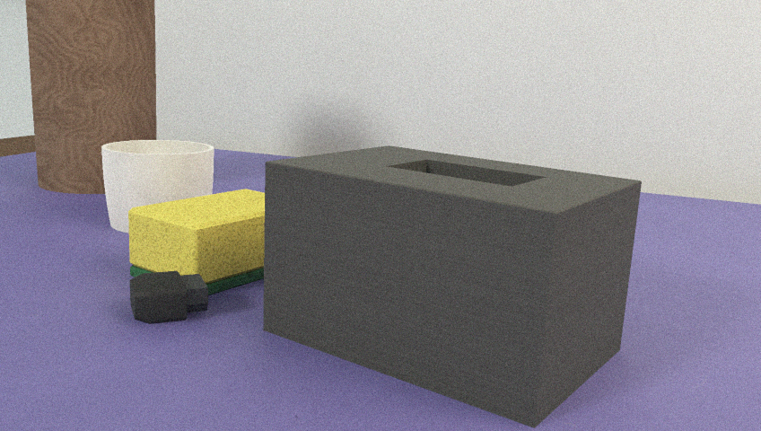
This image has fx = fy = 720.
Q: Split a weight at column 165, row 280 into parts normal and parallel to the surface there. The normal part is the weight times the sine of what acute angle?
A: 90 degrees
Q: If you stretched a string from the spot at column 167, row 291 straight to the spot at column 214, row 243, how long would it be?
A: 0.046 m
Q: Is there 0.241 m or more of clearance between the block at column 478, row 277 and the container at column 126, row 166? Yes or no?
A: no
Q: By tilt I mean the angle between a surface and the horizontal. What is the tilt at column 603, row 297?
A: 90 degrees
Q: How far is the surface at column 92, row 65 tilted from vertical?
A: 0 degrees
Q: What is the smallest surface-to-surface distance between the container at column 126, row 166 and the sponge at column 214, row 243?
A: 0.049 m
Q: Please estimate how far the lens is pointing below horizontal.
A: 13 degrees
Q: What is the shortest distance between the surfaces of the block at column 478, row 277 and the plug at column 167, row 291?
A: 0.030 m
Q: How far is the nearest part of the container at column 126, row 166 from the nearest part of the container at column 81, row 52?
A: 0.077 m
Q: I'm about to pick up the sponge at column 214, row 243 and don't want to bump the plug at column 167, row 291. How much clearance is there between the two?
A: 0.004 m
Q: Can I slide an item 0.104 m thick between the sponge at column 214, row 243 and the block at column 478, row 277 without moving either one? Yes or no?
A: no
